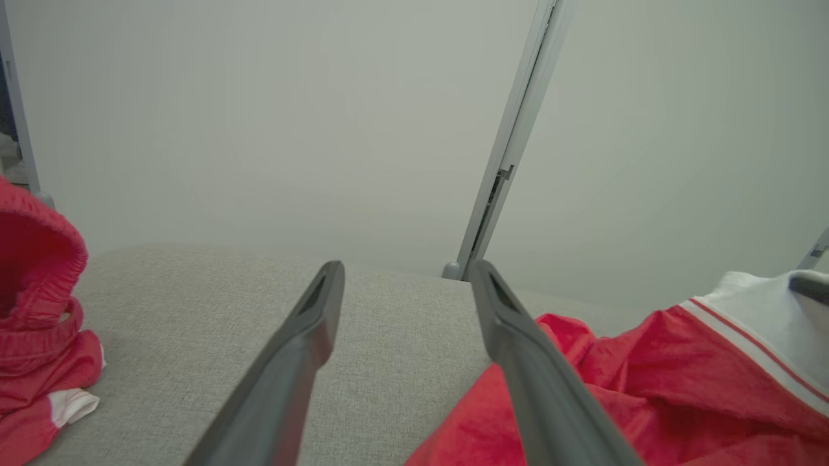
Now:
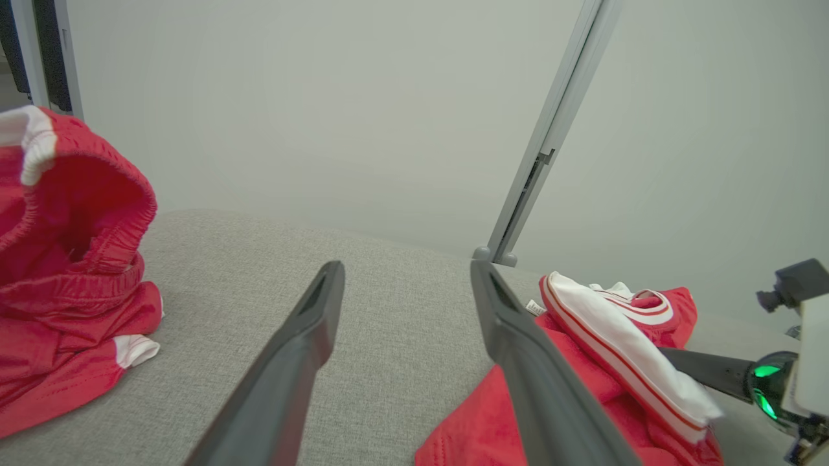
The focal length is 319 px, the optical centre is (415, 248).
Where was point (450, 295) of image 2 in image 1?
[412, 319]
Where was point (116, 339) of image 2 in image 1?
[51, 396]
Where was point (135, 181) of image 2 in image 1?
[61, 232]
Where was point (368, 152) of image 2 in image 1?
[331, 175]
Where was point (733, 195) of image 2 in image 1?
[683, 200]
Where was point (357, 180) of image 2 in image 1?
[322, 203]
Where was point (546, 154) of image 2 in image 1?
[506, 170]
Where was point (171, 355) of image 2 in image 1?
[112, 408]
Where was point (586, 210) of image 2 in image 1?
[548, 222]
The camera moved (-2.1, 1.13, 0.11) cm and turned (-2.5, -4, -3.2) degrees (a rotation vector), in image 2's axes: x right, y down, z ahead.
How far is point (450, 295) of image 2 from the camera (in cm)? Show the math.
Same point in image 1: (412, 319)
Lens distortion: small
Without the rotation = (412, 319) rotated by (2.5, 4, 3.2) degrees = (431, 305)
Parallax in x = 431 - 450 = -19 px
Pixels from centre = 431 - 415 = 16 px
Depth = (focal length * move right - pixels from centre * move ahead) / parallax = (319 * (-2.1) - 16 * 0.11) / (-19) = (-669.9 - 1.76) / (-19) = -671.66 / (-19) = 35.4 cm
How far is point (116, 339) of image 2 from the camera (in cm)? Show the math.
Same point in image 1: (51, 396)
Lens distortion: too large to triangulate
Depth by eye ≈ 19.8 cm
